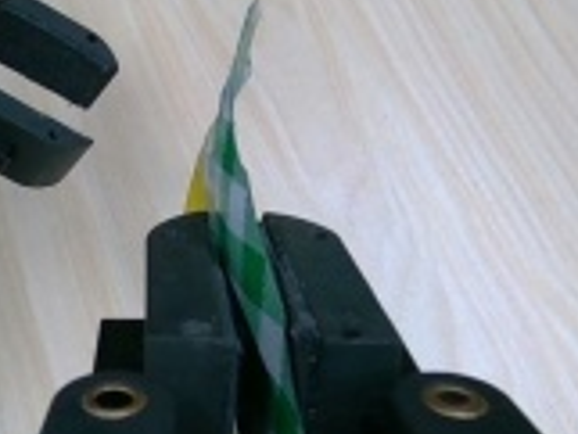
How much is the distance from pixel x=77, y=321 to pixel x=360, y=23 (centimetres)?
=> 19.3 cm.
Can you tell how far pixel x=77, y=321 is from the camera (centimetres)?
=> 28.7 cm.
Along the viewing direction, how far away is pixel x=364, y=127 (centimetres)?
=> 34.6 cm.
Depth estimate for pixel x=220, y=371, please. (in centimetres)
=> 7.7 cm.
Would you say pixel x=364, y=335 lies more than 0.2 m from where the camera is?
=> Nope.
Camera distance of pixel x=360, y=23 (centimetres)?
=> 37.5 cm.
